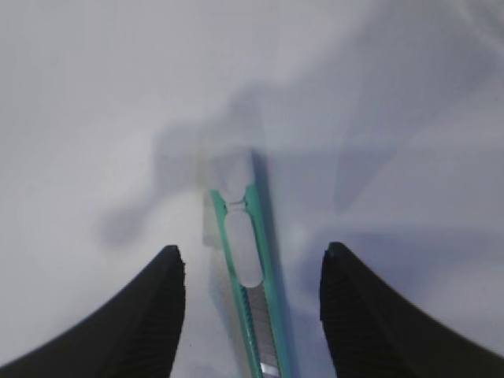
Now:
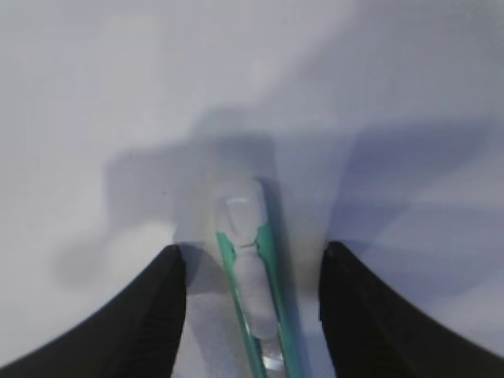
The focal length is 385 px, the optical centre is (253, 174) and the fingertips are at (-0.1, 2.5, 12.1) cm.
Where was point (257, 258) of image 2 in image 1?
[245, 214]
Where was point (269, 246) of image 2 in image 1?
[256, 204]
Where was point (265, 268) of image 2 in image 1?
[252, 223]
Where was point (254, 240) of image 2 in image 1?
[243, 198]
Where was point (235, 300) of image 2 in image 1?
[227, 254]
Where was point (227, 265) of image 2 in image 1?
[220, 221]
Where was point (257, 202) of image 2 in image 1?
[245, 163]
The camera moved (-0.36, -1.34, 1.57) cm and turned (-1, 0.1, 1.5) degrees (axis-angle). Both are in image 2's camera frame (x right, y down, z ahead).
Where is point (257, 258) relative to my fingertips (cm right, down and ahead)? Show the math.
Same point in image 1: (245, 214)
Lens distortion: small
With the camera's turn undone = (245, 214) rotated by (1, -0.1, -1.5) degrees = (245, 207)
Shift in y = 207 - 258 = -51 px
Pixels from centre = 207 - 174 = 33 px
Depth = (focal length * move down - pixels from centre * move ahead) / shift = (385 * (-1.34) - 33 * 1.57) / (-51) = (-515.9 - 51.81) / (-51) = -567.71 / (-51) = 11.1 cm
Right of the camera = (x - centre x) * depth / focal length = (257 - 253) * 11.1 / 385 = 0.1 cm
Down from the camera = (y - centre y) * depth / focal length = (258 - 174) * 11.1 / 385 = 2.4 cm
Offset = (right, down, depth) - fingertips = (0.1, 2.4, 11.1) - (-0.1, 2.5, 12.1) = (0.2, -0.1, -1.0) cm
Would the fingertips close on that exact spot? yes
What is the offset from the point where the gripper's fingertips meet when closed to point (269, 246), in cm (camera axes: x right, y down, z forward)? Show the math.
Same point in image 1: (256, 204)
Lens distortion: small
With the camera's turn undone = (256, 204) rotated by (1, -0.1, -1.5) degrees = (256, 197)
Shift in y = 197 - 246 = -49 px
Pixels from centre = 197 - 174 = 23 px
Depth = (focal length * move down - pixels from centre * move ahead) / shift = (385 * (-1.34) - 23 * 1.57) / (-49) = (-515.9 - 36.11) / (-49) = -552.01 / (-49) = 11.3 cm
Right of the camera = (x - centre x) * depth / focal length = (269 - 253) * 11.3 / 385 = 0.5 cm
Down from the camera = (y - centre y) * depth / focal length = (246 - 174) * 11.3 / 385 = 2.1 cm
Offset = (right, down, depth) - fingertips = (0.5, 2.1, 11.3) - (-0.1, 2.5, 12.1) = (0.6, -0.4, -0.8) cm
Would the fingertips close on that exact spot? yes
